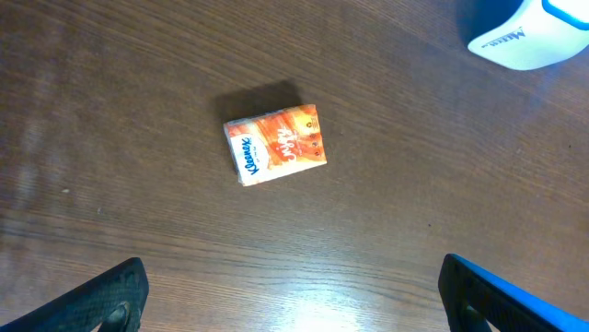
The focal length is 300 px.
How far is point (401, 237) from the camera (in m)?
0.323
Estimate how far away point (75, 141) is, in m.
0.229
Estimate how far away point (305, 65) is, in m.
0.267
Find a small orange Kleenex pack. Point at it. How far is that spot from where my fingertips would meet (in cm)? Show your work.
Where the fingertips would meet: pixel (291, 272), depth ≈ 9.5 cm
Small orange Kleenex pack: pixel (274, 138), depth ≈ 24.0 cm
Ahead = object depth - fingertip depth = 24.0 - 9.5 = 14.5 cm
Right of the fingertips ≈ -1.5 cm
Down from the fingertips ≈ -5.6 cm
Total distance = √(ahead² + right² + down²) = √(14.5² + (-1.5)² + (-5.6)²) = 15.6 cm
